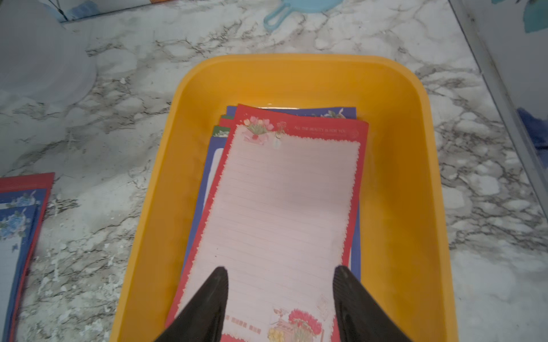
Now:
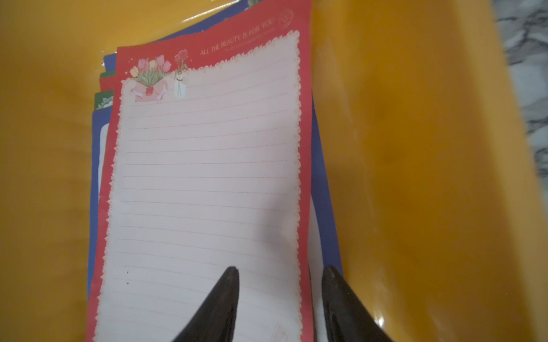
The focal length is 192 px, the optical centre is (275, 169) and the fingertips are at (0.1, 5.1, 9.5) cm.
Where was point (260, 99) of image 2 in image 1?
[326, 167]
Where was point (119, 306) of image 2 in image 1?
[208, 272]
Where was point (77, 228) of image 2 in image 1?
[187, 211]
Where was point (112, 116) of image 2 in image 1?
[226, 145]
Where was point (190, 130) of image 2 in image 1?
[279, 169]
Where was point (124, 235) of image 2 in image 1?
[219, 223]
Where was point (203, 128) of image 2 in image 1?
[288, 170]
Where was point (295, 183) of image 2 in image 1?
[344, 231]
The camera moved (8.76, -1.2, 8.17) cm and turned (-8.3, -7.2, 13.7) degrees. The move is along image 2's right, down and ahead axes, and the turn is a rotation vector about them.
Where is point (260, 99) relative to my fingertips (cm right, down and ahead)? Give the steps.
Same point in image 1: (326, 167)
Lens distortion: small
With the camera's turn undone = (326, 167) rotated by (8.3, 7.2, -13.7) degrees = (348, 123)
Shift in x = 348 - 260 = 88 px
Pixels from centre = 348 - 275 = 73 px
Depth = (focal length * move right - pixels from centre * move ahead) / shift = (192 * 8.76 - 73 * 8.17) / 88 = (1681.92 - 596.41) / 88 = 1085.51 / 88 = 12.3 cm
Right of the camera ≈ -0.9 cm
Down from the camera ≈ -4.2 cm
Offset = (right, down, depth) - fingertips = (-0.9, -4.2, 12.3) - (0.1, 5.1, 9.5) = (-1.0, -9.3, 2.8) cm
If I closed now, would that point be between the fingertips? no
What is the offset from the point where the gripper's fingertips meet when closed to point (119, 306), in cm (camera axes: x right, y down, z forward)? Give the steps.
Same point in image 1: (208, 272)
Lens distortion: small
With the camera's turn undone = (208, 272) rotated by (8.3, 7.2, -13.7) degrees = (258, 245)
Shift in x = 258 - 119 = 139 px
Pixels from centre = 258 - 275 = -17 px
Depth = (focal length * move right - pixels from centre * move ahead) / shift = (192 * 8.76 - (-17) * 8.17) / 139 = (1681.92 - (-138.89)) / 139 = 1820.81 / 139 = 13.1 cm
Right of the camera ≈ -10.7 cm
Down from the camera ≈ 8.8 cm
Offset = (right, down, depth) - fingertips = (-10.7, 8.8, 13.1) - (0.1, 5.1, 9.5) = (-10.8, 3.7, 3.6) cm
If I closed now, would that point be between the fingertips? no
